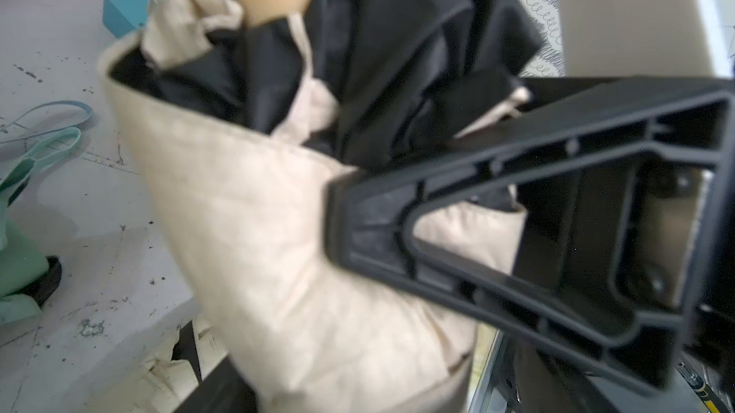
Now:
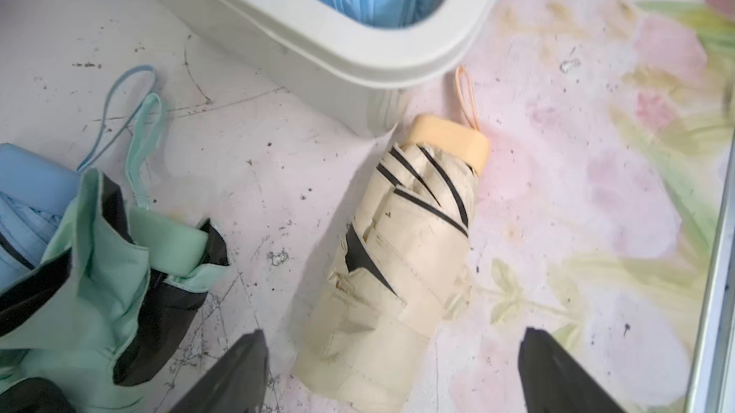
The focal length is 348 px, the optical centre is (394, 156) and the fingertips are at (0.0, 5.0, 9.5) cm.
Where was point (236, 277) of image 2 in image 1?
[31, 329]
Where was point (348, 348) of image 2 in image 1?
out of view
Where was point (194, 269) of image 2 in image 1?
[10, 295]
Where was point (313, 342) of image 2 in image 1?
out of view
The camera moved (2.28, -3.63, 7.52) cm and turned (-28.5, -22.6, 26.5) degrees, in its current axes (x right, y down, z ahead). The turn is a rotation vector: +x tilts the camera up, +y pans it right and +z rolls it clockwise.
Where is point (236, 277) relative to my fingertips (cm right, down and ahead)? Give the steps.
Same point in image 1: (31, 329)
Lens distortion: small
Corrected for the turn = (31, 329) rotated by (28.5, 22.6, -26.5) degrees = (309, 201)
Disparity in y = 201 - 277 = -76 px
Pixels from centre = 201 - 156 = 45 px
Depth = (focal length · move down - pixels from centre · move ahead) / disparity = (348 · (-3.63) - 45 · 7.52) / (-76) = (-1263.24 - 338.4) / (-76) = -1601.64 / (-76) = 21.1 cm
Right of the camera ≈ -9.6 cm
Down from the camera ≈ 6.9 cm
Offset = (right, down, depth) - fingertips = (-9.6, 6.9, 21.1) - (0.0, 5.0, 9.5) = (-9.6, 1.9, 11.6) cm
Between the fingers? no
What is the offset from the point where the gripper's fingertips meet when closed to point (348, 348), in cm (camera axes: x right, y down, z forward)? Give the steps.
Same point in image 1: out of view, so can't triangulate
Depth by eye ≈ 16.7 cm
Right of the camera ≈ -2.2 cm
Down from the camera ≈ 8.7 cm
Offset = (right, down, depth) - fingertips = (-2.2, 8.7, 16.7) - (0.0, 5.0, 9.5) = (-2.2, 3.7, 7.2) cm
Between the fingers? no
